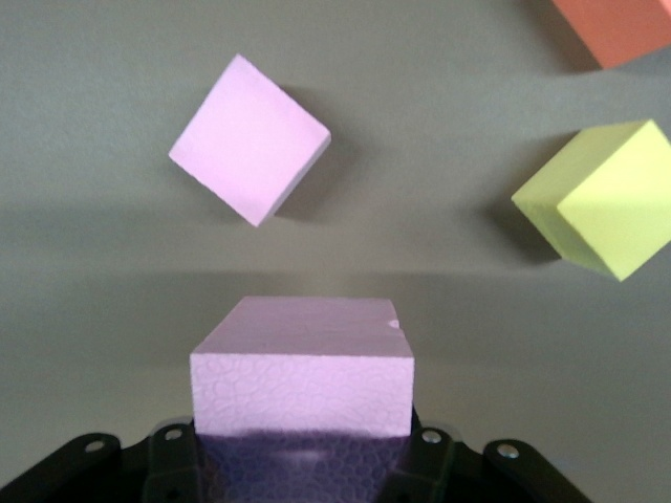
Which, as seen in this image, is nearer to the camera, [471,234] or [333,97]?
[333,97]

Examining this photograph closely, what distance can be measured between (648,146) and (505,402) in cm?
19.9

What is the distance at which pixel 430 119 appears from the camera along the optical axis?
0.861 feet

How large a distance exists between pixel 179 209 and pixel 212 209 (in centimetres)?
2.2

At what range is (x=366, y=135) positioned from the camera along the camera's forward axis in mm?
264

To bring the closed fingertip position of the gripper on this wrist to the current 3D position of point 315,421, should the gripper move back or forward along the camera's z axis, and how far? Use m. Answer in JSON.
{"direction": "back", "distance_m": 0.055}

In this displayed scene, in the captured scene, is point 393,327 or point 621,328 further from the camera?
point 621,328

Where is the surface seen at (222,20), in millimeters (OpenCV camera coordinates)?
(-71, -145, 248)

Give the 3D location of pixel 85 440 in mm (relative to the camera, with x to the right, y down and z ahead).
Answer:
(-66, 48, 105)

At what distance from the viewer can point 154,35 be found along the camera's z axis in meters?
0.249

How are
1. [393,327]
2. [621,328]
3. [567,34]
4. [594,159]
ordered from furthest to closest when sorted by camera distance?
1. [621,328]
2. [567,34]
3. [594,159]
4. [393,327]

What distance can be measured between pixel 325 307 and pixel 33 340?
0.259 metres

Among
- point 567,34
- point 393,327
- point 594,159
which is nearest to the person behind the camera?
point 393,327

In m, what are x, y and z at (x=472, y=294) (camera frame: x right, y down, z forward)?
(0.095, 0.028, 0.289)

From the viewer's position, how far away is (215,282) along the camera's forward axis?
11.21 inches

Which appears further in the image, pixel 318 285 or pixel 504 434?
pixel 504 434

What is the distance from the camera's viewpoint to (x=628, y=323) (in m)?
0.295

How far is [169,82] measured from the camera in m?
0.256

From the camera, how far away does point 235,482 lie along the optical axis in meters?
0.111

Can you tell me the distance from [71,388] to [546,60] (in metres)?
0.402

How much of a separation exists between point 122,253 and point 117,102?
0.325 feet

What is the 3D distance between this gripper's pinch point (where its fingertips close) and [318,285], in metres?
0.129

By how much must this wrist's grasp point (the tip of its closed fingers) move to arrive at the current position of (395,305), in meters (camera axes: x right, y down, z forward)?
(0.051, -0.027, 0.126)

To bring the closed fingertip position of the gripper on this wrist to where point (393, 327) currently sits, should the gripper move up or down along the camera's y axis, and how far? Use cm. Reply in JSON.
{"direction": "up", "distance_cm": 3.9}

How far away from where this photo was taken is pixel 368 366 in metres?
0.107

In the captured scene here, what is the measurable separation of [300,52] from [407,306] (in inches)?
7.19

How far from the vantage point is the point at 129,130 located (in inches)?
10.31
